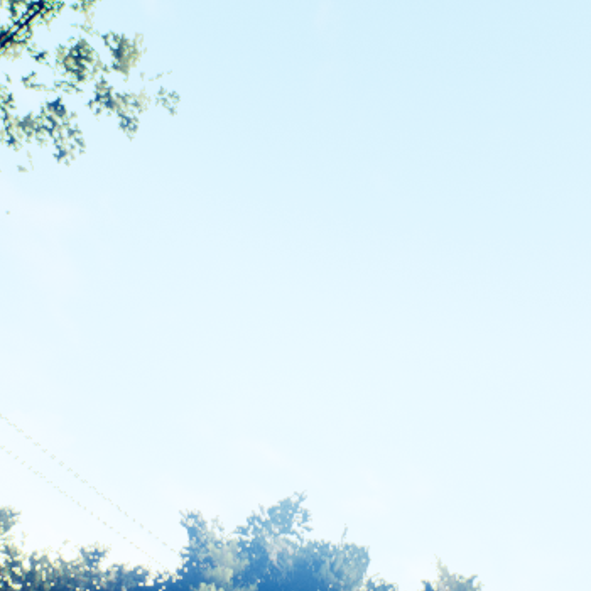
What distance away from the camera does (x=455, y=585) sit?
13.3m

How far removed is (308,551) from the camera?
2243 cm

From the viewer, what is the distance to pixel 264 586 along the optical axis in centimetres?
1937

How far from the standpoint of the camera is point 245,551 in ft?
74.7

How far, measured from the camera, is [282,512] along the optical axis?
22606 millimetres

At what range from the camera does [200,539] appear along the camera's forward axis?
75.0 feet
